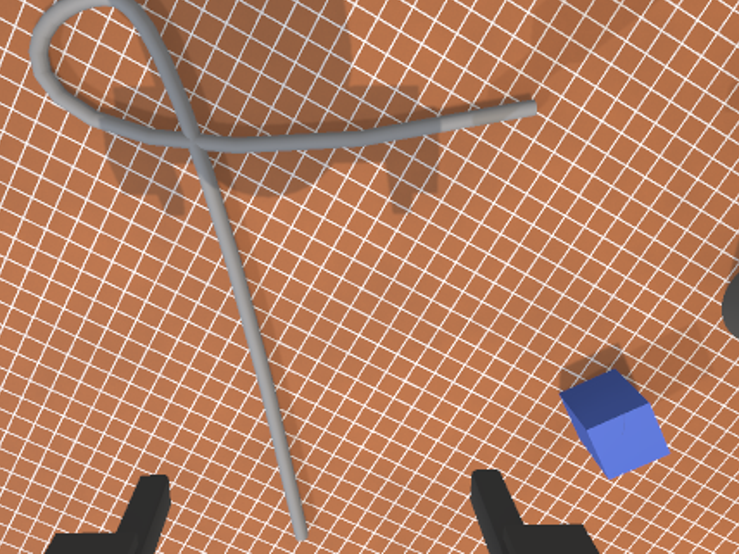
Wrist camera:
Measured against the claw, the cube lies right.
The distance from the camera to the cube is 23.0cm.
